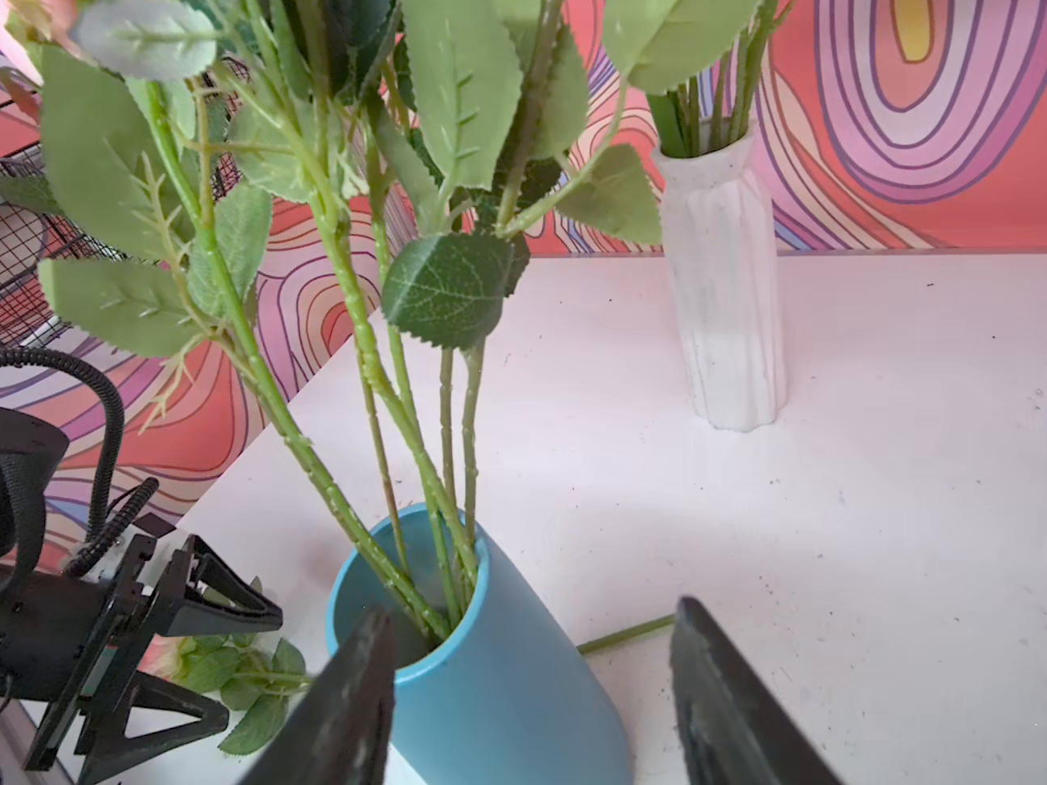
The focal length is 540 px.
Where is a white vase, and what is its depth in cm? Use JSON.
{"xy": [718, 210], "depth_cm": 37.3}
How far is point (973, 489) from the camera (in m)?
0.380
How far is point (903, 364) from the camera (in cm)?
47.6
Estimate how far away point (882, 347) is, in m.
0.497
